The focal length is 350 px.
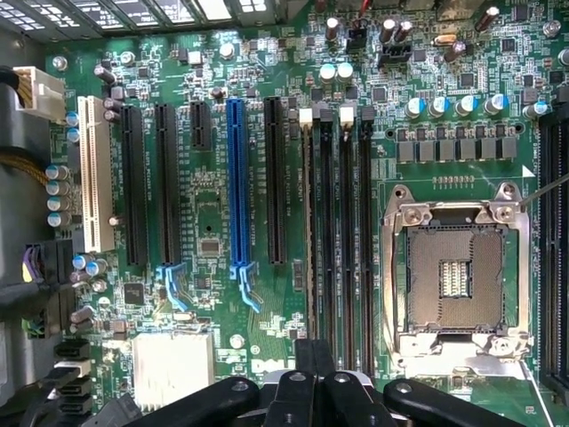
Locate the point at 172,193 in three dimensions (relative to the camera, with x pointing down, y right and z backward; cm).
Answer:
(-1.4, -6.3, -20.0)

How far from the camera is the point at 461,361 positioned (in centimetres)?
18.3

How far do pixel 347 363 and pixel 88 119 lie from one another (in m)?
0.20

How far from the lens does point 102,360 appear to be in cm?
21.1

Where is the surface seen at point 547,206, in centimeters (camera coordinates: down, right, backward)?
(-0.6, 13.8, -18.1)

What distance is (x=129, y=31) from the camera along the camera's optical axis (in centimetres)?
19.8

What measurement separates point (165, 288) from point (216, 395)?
13.0 centimetres

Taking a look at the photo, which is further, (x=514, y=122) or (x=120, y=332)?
(x=120, y=332)

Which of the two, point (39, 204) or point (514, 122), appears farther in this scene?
point (39, 204)

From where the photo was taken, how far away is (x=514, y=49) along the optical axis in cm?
18.2

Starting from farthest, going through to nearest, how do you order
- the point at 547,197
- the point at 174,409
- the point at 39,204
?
the point at 39,204
the point at 547,197
the point at 174,409

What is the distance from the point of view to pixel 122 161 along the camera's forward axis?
197 millimetres

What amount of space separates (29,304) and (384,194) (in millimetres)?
179

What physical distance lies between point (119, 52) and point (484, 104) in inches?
8.15

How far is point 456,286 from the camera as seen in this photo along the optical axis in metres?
0.19

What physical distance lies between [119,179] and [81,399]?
13.4 centimetres

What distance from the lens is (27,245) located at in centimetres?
18.6

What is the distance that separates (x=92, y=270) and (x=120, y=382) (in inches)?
2.81

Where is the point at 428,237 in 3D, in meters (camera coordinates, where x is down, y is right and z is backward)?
(0.011, 0.078, -0.189)

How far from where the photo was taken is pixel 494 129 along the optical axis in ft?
0.61

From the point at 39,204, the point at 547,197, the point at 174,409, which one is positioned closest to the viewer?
the point at 174,409

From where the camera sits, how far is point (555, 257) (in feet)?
0.59
